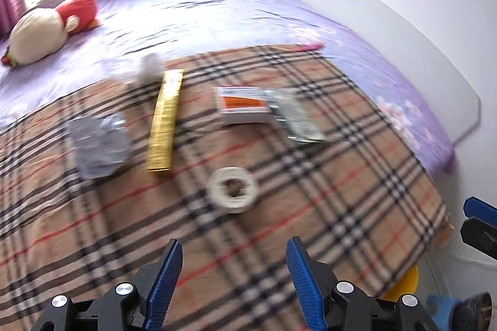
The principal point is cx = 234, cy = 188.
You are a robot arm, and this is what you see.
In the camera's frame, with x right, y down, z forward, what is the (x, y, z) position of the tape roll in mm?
(-2, 4, 205)
